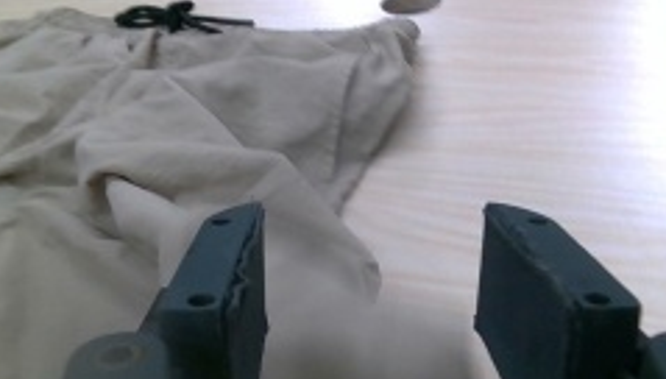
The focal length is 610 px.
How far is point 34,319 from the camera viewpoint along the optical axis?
27.9cm

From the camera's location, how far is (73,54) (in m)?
0.48

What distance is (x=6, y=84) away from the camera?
420mm

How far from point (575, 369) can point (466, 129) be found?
0.30 meters

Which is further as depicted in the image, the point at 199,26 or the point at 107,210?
the point at 199,26

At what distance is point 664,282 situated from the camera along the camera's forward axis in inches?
10.30

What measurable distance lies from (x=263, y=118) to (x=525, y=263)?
0.29m

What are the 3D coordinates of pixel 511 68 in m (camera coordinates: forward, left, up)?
(0.407, -0.118, 0.080)

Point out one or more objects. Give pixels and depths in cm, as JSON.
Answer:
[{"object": "shorts", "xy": [268, 112], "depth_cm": 36.4}]

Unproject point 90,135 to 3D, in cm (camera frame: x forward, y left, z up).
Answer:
(34.8, 14.0, 3.1)

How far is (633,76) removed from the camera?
1.250ft

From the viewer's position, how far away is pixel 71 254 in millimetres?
304

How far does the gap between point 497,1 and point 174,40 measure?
25.3cm

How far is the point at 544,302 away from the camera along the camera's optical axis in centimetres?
8.1

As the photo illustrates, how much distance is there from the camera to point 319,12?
1.689ft

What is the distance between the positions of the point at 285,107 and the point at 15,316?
18.4cm

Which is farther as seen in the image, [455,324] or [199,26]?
[199,26]

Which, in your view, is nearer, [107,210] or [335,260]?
[335,260]
